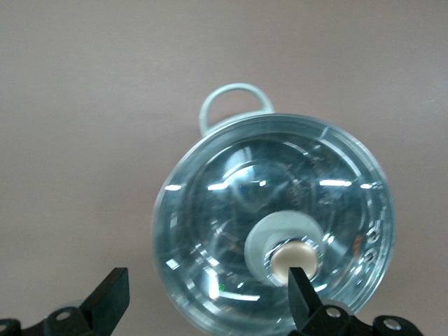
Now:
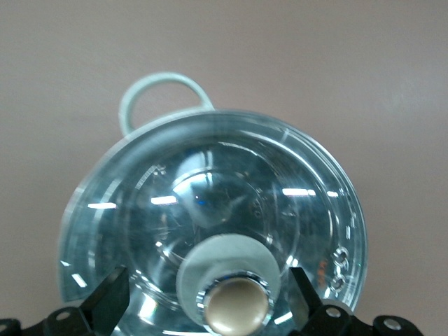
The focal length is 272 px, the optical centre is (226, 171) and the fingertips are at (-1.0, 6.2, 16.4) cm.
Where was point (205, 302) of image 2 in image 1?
[271, 258]
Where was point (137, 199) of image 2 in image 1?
[198, 187]
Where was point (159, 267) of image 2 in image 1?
[215, 245]
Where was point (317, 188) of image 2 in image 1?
[352, 180]
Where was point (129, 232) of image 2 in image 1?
[192, 214]
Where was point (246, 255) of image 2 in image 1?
[299, 225]
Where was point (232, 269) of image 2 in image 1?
[290, 235]
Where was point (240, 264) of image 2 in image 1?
[296, 231]
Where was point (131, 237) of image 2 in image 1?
[193, 219]
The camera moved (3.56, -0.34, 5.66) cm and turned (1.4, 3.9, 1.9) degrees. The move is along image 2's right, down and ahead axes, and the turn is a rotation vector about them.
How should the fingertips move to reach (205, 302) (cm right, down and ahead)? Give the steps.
In image 1: (271, 258)
Lens distortion: small
Without the rotation = (271, 258) rotated by (-1.4, -3.9, -1.9) degrees = (255, 263)
Shift in x = 255 - 205 = 50 px
Pixels from centre = 255 - 226 = 29 px
Depth = (focal length × move right - pixels from centre × move ahead) / shift = (272 × 3.56 - 29 × 5.66) / 50 = (968.32 - 164.14) / 50 = 804.18 / 50 = 16.1 cm
Right of the camera = (x - centre x) × depth / focal length = (205 - 226) × 16.1 / 272 = -1.2 cm
Down from the camera = (y - centre y) × depth / focal length = (302 - 171) × 16.1 / 272 = 7.8 cm
Offset = (right, down, depth) - fingertips = (-1.2, 7.8, 16.1) - (-1.0, 6.2, 16.4) = (-0.2, 1.6, -0.3) cm
Between the fingers? maybe
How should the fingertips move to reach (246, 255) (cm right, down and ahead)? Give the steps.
In image 1: (299, 225)
Lens distortion: small
Without the rotation = (299, 225) rotated by (-1.4, -3.9, -1.9) degrees = (282, 229)
Shift in x = 282 - 246 = 36 px
Pixels from centre = 282 - 226 = 56 px
Depth = (focal length × move right - pixels from centre × move ahead) / shift = (272 × 3.56 - 56 × 5.66) / 36 = (968.32 - 316.96) / 36 = 651.36 / 36 = 18.1 cm
Right of the camera = (x - centre x) × depth / focal length = (246 - 226) × 18.1 / 272 = 1.3 cm
Down from the camera = (y - centre y) × depth / focal length = (255 - 171) × 18.1 / 272 = 5.6 cm
Offset = (right, down, depth) - fingertips = (1.3, 5.6, 18.1) - (-1.0, 6.2, 16.4) = (2.3, -0.6, 1.7) cm
Between the fingers? no
